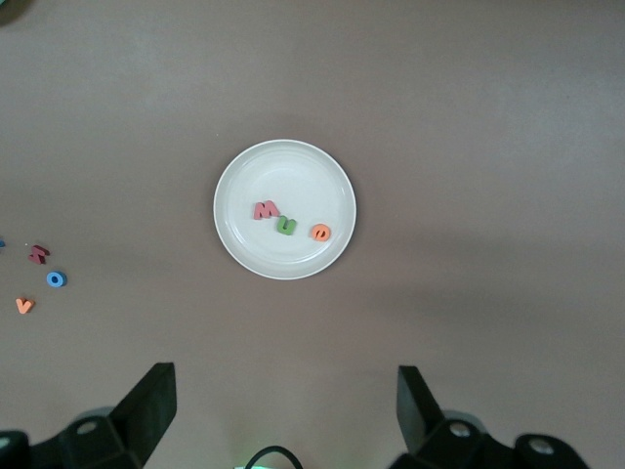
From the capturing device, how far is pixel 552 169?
0.530 metres

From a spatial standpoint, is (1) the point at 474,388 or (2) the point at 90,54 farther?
(1) the point at 474,388

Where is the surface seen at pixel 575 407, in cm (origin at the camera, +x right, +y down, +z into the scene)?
(43.1, 28.4, 61.9)

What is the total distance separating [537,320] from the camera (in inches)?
23.02

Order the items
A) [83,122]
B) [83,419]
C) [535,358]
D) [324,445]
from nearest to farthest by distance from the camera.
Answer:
[83,419] → [83,122] → [535,358] → [324,445]

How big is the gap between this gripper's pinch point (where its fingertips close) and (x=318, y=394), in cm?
50.4

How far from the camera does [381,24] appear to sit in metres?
0.490

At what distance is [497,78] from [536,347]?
0.413m

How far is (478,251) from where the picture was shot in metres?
0.561

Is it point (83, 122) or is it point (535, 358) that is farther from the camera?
point (535, 358)

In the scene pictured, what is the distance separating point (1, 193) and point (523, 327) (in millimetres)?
819

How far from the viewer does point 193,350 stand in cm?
61.1

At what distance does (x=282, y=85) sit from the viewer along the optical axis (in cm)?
51.0

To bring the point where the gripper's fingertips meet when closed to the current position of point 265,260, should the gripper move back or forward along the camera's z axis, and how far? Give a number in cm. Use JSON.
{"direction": "forward", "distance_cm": 39.9}

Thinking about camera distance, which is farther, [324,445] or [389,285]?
[324,445]

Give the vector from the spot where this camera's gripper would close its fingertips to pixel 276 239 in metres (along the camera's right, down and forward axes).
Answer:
(-0.045, -0.054, 0.394)

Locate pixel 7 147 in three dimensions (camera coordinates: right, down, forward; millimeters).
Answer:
(-442, -128, 537)

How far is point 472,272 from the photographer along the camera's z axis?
1.864 feet

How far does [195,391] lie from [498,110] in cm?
63.4

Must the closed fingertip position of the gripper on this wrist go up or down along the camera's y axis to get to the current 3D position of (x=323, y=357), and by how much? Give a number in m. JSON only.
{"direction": "down", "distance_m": 0.135}

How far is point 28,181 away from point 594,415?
963 mm

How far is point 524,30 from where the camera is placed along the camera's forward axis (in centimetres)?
48.8

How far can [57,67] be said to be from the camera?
51.0 centimetres

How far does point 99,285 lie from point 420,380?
589 millimetres

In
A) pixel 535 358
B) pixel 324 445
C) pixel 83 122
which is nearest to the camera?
pixel 83 122

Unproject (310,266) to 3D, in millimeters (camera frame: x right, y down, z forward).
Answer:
(-7, 45, 559)

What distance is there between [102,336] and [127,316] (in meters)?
0.059
